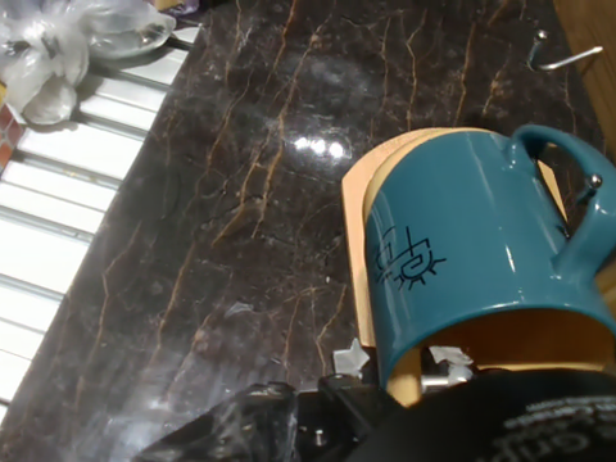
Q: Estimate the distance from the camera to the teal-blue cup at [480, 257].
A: Close to 19.2 cm.
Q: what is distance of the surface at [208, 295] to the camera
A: Approximately 37.5 cm.
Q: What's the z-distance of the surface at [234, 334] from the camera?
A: I'd estimate 36.6 cm.
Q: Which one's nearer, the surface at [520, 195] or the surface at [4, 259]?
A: the surface at [520, 195]
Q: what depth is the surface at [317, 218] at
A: 40.3 cm from the camera.
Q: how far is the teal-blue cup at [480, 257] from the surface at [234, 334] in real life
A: Around 21.0 cm, point to point.
